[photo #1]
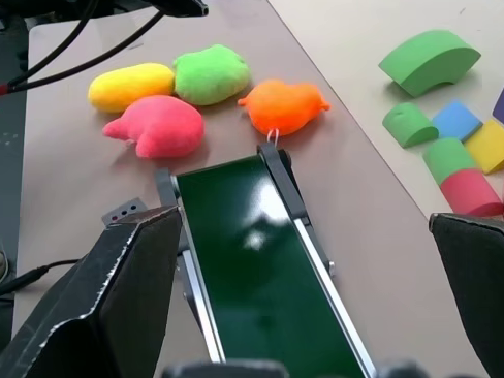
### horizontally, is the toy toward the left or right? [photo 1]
left

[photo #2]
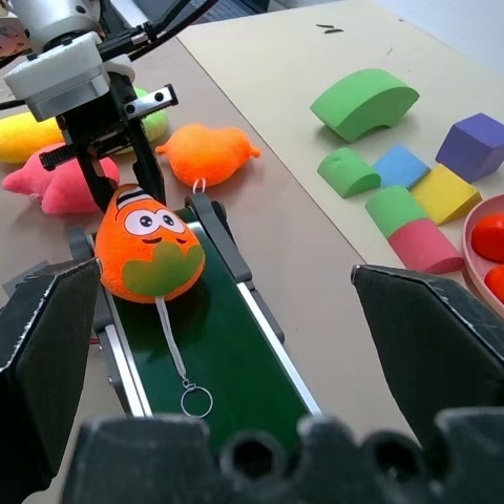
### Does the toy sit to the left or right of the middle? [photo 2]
right

